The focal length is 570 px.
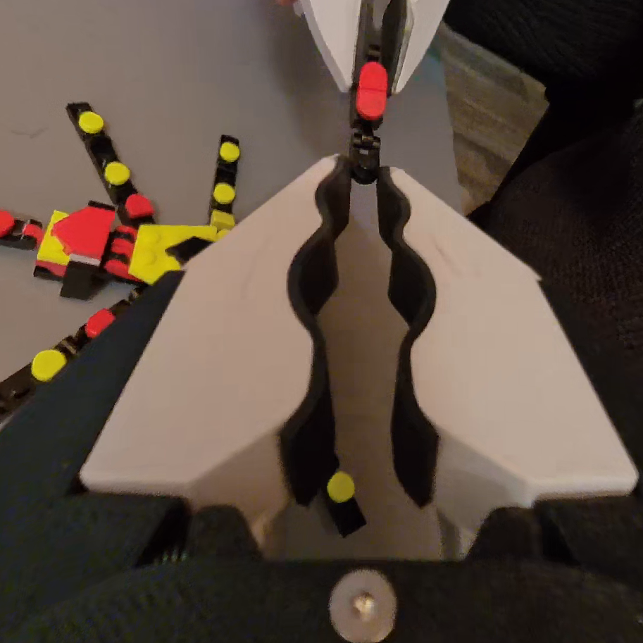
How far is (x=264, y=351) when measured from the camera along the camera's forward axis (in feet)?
0.274

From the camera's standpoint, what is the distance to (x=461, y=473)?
2.84 inches

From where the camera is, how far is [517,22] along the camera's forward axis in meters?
0.328

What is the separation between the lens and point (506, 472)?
0.068 metres

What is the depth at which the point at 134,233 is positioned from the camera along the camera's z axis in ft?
0.596

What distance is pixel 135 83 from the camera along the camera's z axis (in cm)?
23.2

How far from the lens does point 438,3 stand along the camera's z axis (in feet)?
0.470

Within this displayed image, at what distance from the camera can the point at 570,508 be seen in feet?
0.212

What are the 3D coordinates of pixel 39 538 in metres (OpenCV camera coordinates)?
(-0.028, 0.021, 0.067)

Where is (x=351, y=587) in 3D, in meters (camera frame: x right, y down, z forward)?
(0.003, 0.023, 0.057)

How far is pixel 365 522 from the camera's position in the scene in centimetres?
18.3
